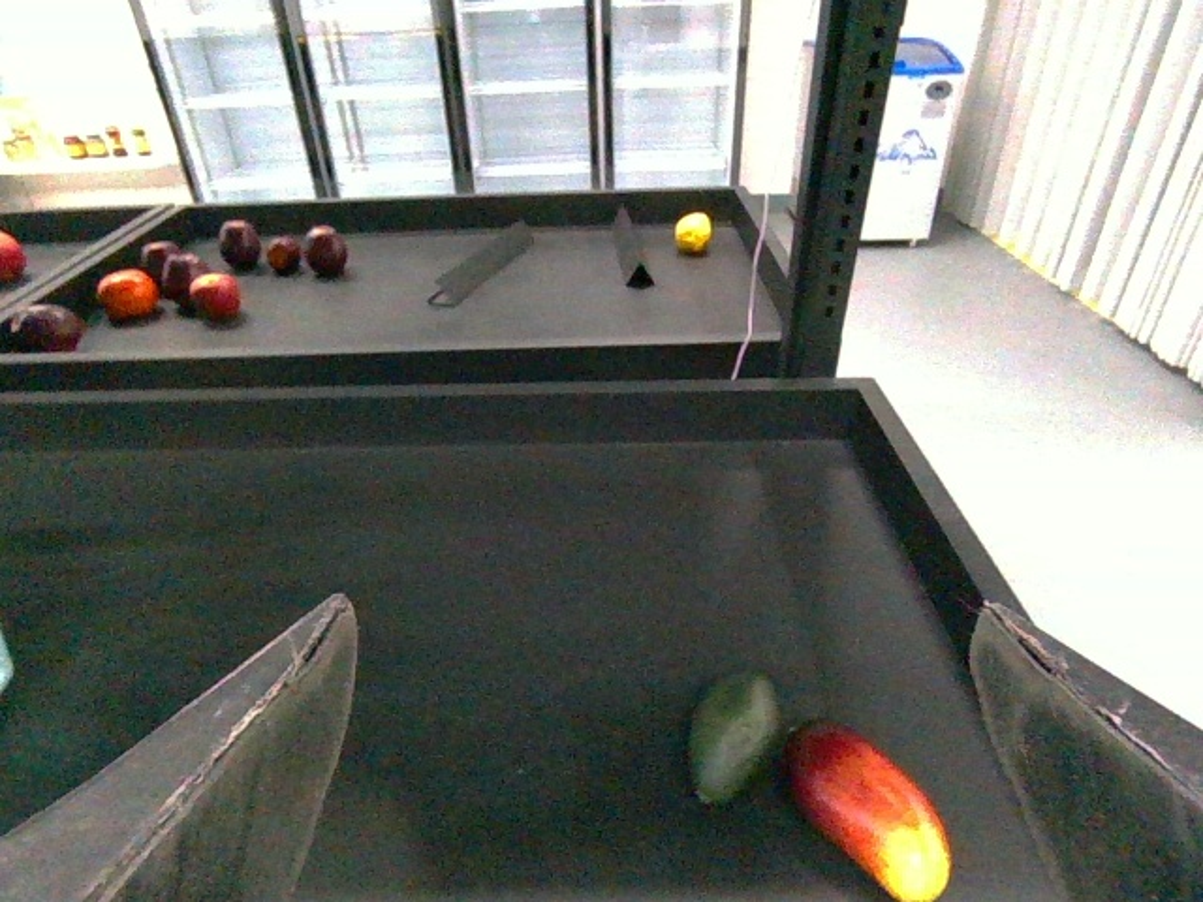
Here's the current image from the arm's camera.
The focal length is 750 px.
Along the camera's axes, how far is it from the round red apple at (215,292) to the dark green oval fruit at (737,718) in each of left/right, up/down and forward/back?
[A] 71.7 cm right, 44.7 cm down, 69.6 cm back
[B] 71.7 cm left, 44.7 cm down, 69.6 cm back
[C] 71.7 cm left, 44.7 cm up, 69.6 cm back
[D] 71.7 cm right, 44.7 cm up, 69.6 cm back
A
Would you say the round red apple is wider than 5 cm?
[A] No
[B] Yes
B
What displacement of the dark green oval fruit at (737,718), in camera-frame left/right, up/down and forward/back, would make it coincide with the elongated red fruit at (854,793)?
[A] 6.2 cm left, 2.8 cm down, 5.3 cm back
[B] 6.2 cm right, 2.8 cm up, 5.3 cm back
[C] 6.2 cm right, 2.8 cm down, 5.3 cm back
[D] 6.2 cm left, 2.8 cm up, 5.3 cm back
C
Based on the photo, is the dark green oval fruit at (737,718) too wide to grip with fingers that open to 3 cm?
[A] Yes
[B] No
A
